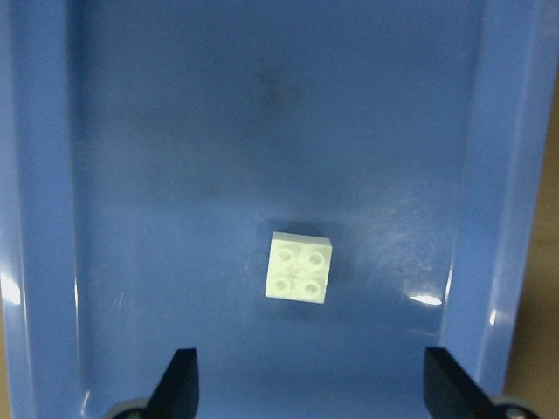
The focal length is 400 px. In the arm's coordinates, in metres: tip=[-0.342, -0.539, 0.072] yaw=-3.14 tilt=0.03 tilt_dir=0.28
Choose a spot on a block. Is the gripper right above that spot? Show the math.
Block: at (300, 257)
Going straight down, the gripper lands at: (309, 304)
Gap right in the image ≈ -0.005 m
Gap up in the image ≈ 0.026 m
Image right, in the arm's axes = (cos(yaw), sin(yaw)) = (cos(-3.14), sin(-3.14)) = (-1.000, -0.002)
Image up, in the arm's axes = (-sin(yaw), cos(yaw)) = (0.002, -1.000)
Move = gap right × image right + gap up × image up = -0.005 × (-1.000, -0.002) + 0.026 × (0.002, -1.000) = (0.005, -0.026) m
Goal = tip + move = (-0.342, -0.539) + (0.005, -0.026) = (-0.337, -0.565) m
Length of the move = √(0.005² + (-0.026)²) = 0.026 m
Lined up (within 0.02 m)? 0.026 ≥ 0.02, so no
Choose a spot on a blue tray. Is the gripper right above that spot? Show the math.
Blue tray: at (175, 131)
Going straight down, the gripper lands at: (309, 304)
Gap right in the image ≈ -0.072 m
Gap up in the image ≈ 0.095 m
Image right, in the arm's axes = (cos(yaw), sin(yaw)) = (cos(-3.14), sin(-3.14)) = (-1.000, -0.002)
Image up, in the arm's axes = (-sin(yaw), cos(yaw)) = (0.002, -1.000)
Move = gap right × image right + gap up × image up = -0.072 × (-1.000, -0.002) + 0.095 × (0.002, -1.000) = (0.072, -0.095) m
Goal = tip + move = (-0.342, -0.539) + (0.072, -0.095) = (-0.270, -0.634) m
Length of the move = √(0.072² + (-0.095)²) = 0.119 m
Lined up (within 0.02 m)? 0.119 ≥ 0.02, so no
